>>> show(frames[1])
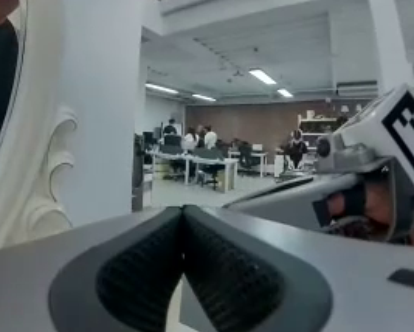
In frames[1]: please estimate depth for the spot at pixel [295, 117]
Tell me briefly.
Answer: Close to 5.038 metres.
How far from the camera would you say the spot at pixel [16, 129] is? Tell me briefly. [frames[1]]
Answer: About 0.229 metres.
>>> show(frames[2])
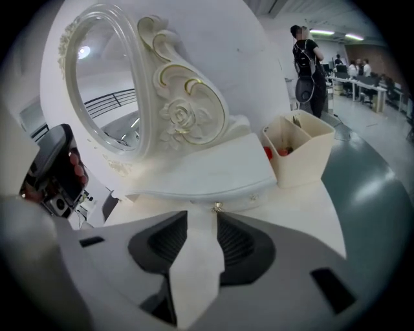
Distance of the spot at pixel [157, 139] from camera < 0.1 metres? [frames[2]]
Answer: No
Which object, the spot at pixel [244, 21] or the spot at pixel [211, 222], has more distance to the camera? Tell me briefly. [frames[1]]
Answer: The spot at pixel [244, 21] is further away.
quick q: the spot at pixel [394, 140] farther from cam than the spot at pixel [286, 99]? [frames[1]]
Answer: No
